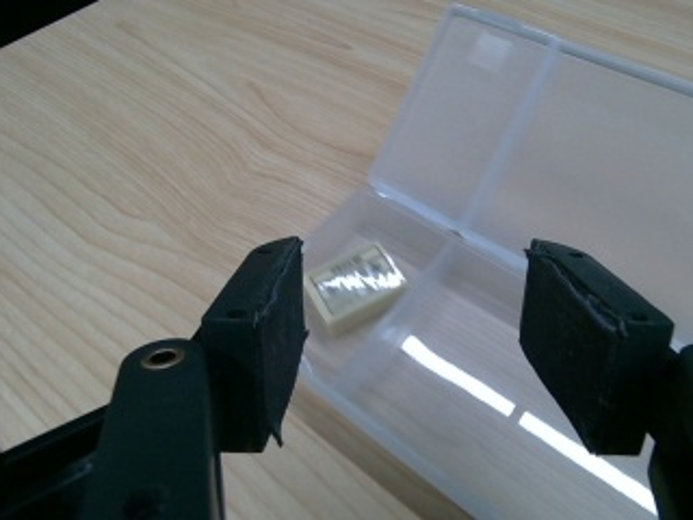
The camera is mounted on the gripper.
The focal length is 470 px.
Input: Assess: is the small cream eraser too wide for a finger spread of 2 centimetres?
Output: Yes
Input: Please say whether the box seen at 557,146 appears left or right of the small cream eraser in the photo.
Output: Right
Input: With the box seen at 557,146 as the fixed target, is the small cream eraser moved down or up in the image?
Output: Up
